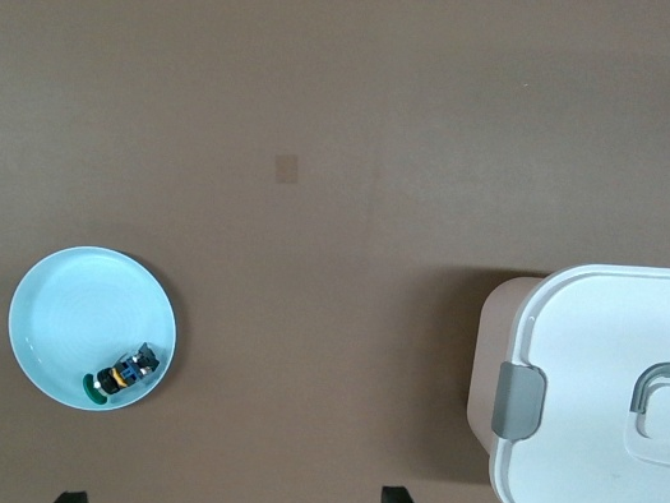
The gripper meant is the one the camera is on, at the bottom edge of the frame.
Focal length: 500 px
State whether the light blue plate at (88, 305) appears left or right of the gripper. Left for the light blue plate at (88, 305).
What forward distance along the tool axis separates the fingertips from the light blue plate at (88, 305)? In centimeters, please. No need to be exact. Roughly 39 centimeters ahead of the tips.
